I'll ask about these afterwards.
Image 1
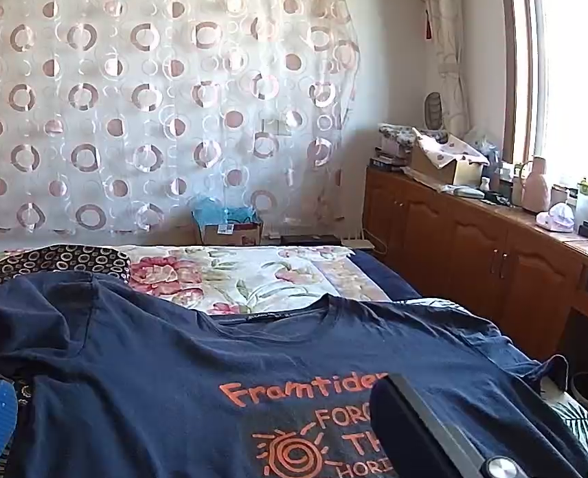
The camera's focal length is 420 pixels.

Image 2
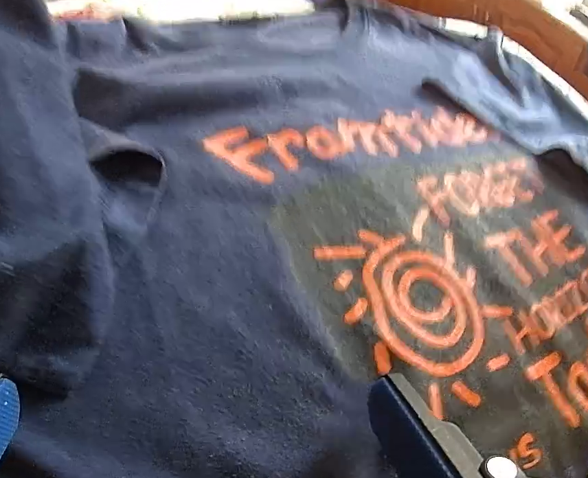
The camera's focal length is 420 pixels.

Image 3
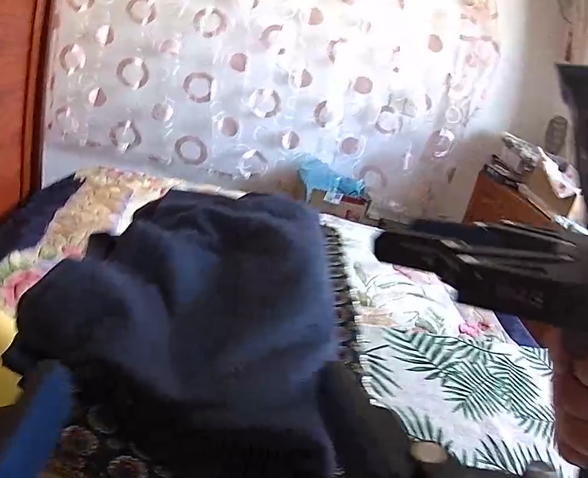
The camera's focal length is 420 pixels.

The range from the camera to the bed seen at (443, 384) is thirty-seven centimetres.
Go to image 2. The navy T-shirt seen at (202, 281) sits fourteen centimetres from the camera.
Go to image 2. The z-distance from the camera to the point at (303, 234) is sixteen centimetres.
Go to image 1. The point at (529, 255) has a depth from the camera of one hundred forty-four centimetres.
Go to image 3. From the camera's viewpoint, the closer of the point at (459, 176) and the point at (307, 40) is the point at (307, 40).
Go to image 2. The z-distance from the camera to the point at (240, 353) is twelve centimetres.
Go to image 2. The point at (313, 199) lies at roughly seventeen centimetres from the camera.
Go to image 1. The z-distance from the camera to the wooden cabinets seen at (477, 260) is one hundred seventy centimetres.
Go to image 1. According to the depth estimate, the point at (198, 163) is two hundred twelve centimetres from the camera.
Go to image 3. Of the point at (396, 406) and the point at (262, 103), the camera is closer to the point at (396, 406).
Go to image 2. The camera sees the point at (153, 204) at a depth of fifteen centimetres.
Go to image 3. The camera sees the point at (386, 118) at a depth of two hundred three centimetres.
